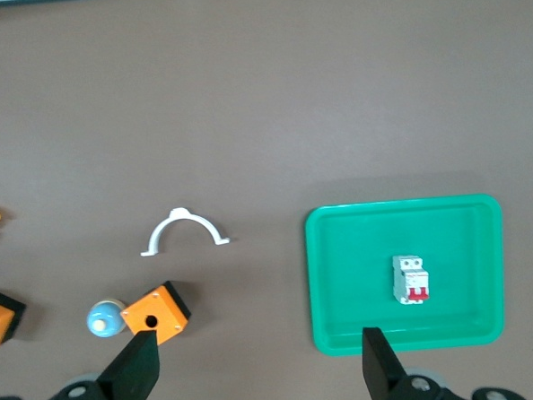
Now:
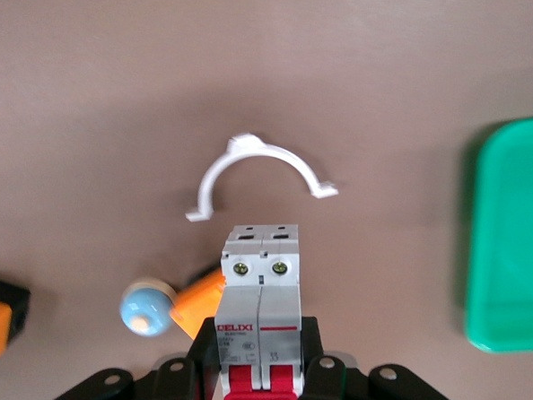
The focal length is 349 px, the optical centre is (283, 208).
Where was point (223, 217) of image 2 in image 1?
[164, 257]
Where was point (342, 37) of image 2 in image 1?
[233, 161]
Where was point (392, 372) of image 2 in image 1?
on the gripper
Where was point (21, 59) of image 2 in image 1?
[63, 161]
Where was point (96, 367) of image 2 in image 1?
[57, 371]
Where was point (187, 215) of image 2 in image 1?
[142, 254]
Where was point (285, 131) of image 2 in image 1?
[203, 207]
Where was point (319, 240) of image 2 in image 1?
[221, 274]
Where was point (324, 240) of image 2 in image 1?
[224, 275]
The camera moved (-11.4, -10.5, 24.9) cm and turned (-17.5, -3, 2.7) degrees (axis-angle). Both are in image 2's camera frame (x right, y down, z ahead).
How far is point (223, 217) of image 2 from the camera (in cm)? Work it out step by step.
Match in image 1: (164, 257)
Lens distortion: small
Without the rotation = (164, 257) rotated by (17.5, 3, -2.7) degrees = (184, 155)
Disparity in y = 155 - 217 = -62 px
Pixels from centre = 155 - 208 = -53 px
Depth = (focal length * move down - pixels from centre * move ahead) / disparity = (349 * (-10.5) - (-53) * 24.9) / (-62) = (-3664.5 - (-1319.7)) / (-62) = -2344.8 / (-62) = 37.8 cm
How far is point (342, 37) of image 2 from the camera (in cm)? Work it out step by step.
Match in image 1: (233, 161)
Lens distortion: small
Without the rotation = (233, 161) rotated by (17.5, 3, -2.7) degrees = (243, 47)
Disparity in x = 243 - 342 = -99 px
Pixels from centre = 243 - 283 = -40 px
Depth = (focal length * move right - pixels from centre * move ahead) / disparity = (349 * (-11.4) - (-40) * 24.9) / (-99) = (-3978.6 - (-996)) / (-99) = -2982.6 / (-99) = 30.1 cm
